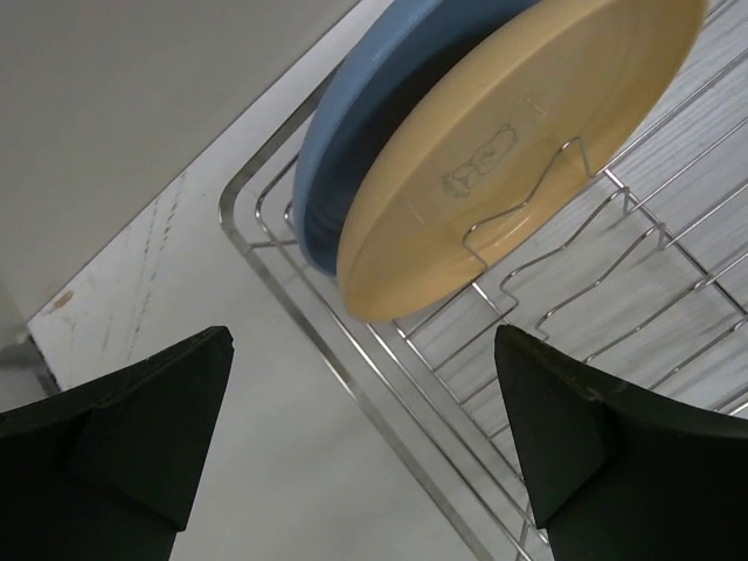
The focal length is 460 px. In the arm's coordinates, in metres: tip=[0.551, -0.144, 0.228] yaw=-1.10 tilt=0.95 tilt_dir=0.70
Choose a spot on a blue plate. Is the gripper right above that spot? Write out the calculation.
Blue plate: at (418, 37)
Going straight down, the gripper lands at: (454, 314)
Offset right in the image ≈ 0.023 m (measured parallel to the ground, though from here the point appears left of the landing spot)
Offset up in the image ≈ 0.092 m
Image right, in the arm's axes = (cos(yaw), sin(yaw)) = (cos(-1.10), sin(-1.10)) = (0.454, -0.891)
Image up, in the arm's axes = (-sin(yaw), cos(yaw)) = (0.891, 0.454)
Move = offset right × image right + offset up × image up = 0.023 × (0.454, -0.891) + 0.092 × (0.891, 0.454) = (0.092, 0.021) m
Goal = tip + move = (0.551, -0.144) + (0.092, 0.021) = (0.643, -0.123) m
Distance to move = √(0.092² + 0.021²) = 0.094 m
Lined up (within 0.02 m)? 0.094 ≥ 0.02, so no
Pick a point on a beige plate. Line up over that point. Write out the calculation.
Beige plate: at (575, 69)
Going straight down, the gripper lands at: (454, 314)
Offset right in the image ≈ 0.074 m
Offset up in the image ≈ 0.105 m
Image right, in the arm's axes = (cos(yaw), sin(yaw)) = (cos(-1.10), sin(-1.10)) = (0.454, -0.891)
Image up, in the arm's axes = (-sin(yaw), cos(yaw)) = (0.891, 0.454)
Move = offset right × image right + offset up × image up = 0.074 × (0.454, -0.891) + 0.105 × (0.891, 0.454) = (0.127, -0.018) m
Goal = tip + move = (0.551, -0.144) + (0.127, -0.018) = (0.678, -0.162) m
Distance to move = √(0.127² + (-0.018)²) = 0.128 m
Lined up before the move (within 0.02 m)? 0.128 ≥ 0.02, so no
